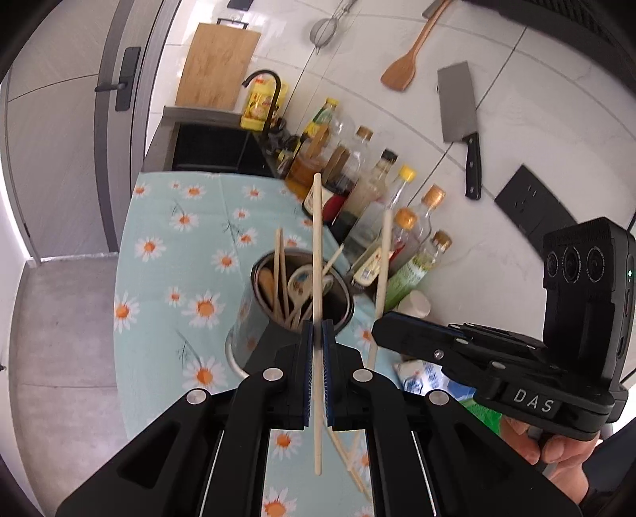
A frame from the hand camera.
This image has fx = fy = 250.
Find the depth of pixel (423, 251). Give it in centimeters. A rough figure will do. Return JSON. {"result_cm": 40}
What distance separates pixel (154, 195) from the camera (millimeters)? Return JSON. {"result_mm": 434}
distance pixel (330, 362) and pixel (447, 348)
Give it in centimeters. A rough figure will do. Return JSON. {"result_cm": 6}
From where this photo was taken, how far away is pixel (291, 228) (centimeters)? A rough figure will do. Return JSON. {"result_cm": 55}
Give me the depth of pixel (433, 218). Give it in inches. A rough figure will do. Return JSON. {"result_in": 17}
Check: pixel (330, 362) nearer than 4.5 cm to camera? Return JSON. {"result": false}
